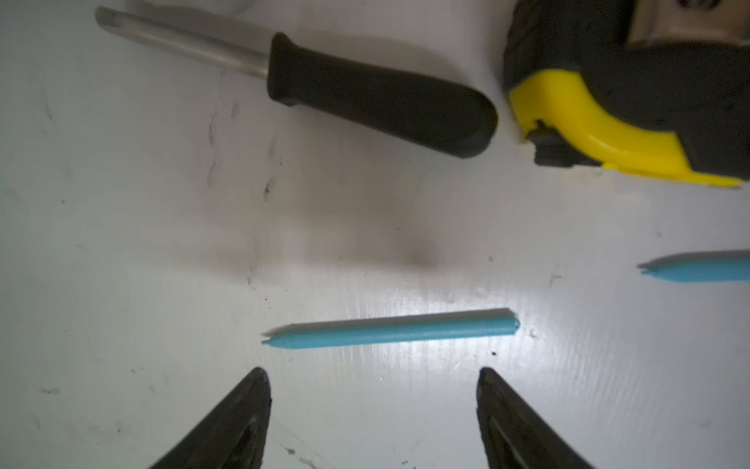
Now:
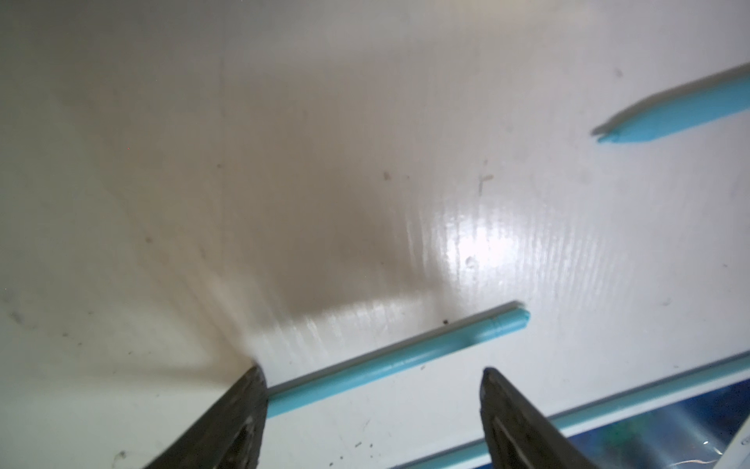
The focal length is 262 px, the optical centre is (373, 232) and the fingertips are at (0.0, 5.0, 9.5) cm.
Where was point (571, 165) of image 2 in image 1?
[619, 284]
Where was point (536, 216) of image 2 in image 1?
[589, 311]
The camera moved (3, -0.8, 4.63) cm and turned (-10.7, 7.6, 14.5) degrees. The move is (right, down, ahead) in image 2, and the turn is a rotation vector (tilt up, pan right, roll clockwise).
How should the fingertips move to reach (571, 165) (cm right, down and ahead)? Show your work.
Same point in image 1: (619, 284)
Lens distortion: small, but non-square pixels can throw off triangulation
Depth by eye ≈ 7.7 cm
Right of the camera = (x - centre x) * depth / focal length = (571 - 373) * 7.7 / 262 = 5.8 cm
Down from the camera = (y - centre y) * depth / focal length = (165 - 232) * 7.7 / 262 = -2.0 cm
From the fingertips = (right, down, depth) - fingertips = (5.8, -2.0, 7.7) - (0.0, 5.0, 9.5) = (5.8, -7.0, -1.8) cm
Between the fingers? no
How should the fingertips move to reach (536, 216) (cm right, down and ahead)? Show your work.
Same point in image 1: (589, 311)
Lens distortion: small
With the camera's turn undone = (589, 311) rotated by (10.7, -7.6, -14.5) degrees = (538, 210)
Disparity in y = 210 - 216 = -6 px, too small to triangulate
Depth by eye ≈ 8.3 cm
Right of the camera = (x - centre x) * depth / focal length = (536 - 373) * 8.3 / 262 = 5.2 cm
Down from the camera = (y - centre y) * depth / focal length = (216 - 232) * 8.3 / 262 = -0.5 cm
From the fingertips = (right, down, depth) - fingertips = (5.2, -0.5, 8.3) - (0.0, 5.0, 9.5) = (5.2, -5.5, -1.2) cm
Between the fingers? no
